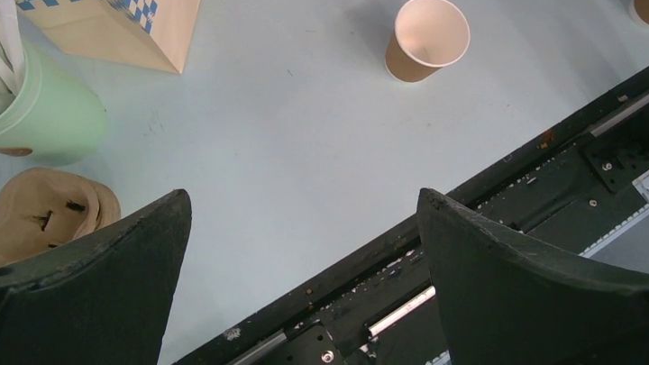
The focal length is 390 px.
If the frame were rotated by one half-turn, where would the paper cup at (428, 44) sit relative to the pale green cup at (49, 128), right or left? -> left
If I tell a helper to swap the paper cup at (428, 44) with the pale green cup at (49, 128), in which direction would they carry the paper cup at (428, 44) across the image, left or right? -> left
